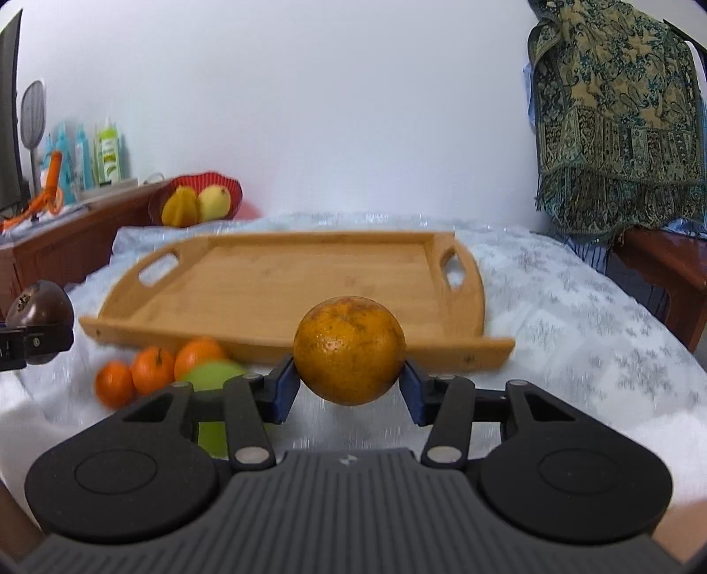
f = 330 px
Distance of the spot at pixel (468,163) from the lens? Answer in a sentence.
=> Looking through the camera, the spot at pixel (468,163) is about 69.9 centimetres away.
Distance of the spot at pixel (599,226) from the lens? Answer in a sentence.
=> Looking through the camera, the spot at pixel (599,226) is about 55.1 centimetres away.
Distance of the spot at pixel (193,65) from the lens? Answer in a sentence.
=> Looking through the camera, the spot at pixel (193,65) is about 65.7 centimetres away.
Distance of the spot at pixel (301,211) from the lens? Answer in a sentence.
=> Looking through the camera, the spot at pixel (301,211) is about 79.2 centimetres away.
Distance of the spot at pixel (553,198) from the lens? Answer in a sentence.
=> Looking through the camera, the spot at pixel (553,198) is about 55.8 centimetres away.
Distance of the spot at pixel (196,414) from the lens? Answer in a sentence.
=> Looking through the camera, the spot at pixel (196,414) is about 8.5 centimetres away.
